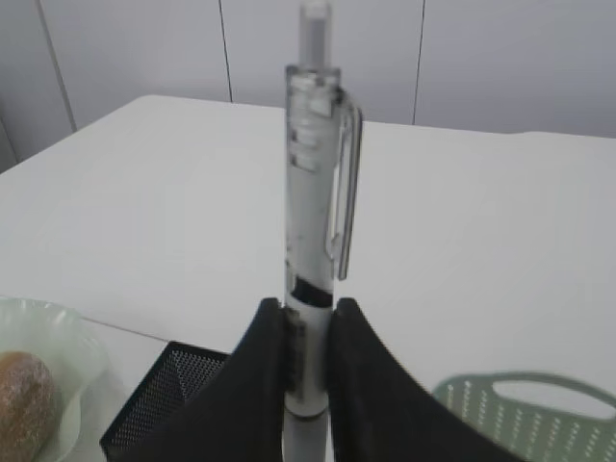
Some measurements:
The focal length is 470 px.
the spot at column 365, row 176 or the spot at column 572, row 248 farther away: the spot at column 365, row 176
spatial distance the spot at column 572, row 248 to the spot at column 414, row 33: 19.4 in
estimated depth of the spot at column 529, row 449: 11.4 in
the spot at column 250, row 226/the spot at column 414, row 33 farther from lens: the spot at column 414, row 33
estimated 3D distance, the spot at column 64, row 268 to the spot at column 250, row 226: 8.4 in
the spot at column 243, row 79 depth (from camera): 38.2 in
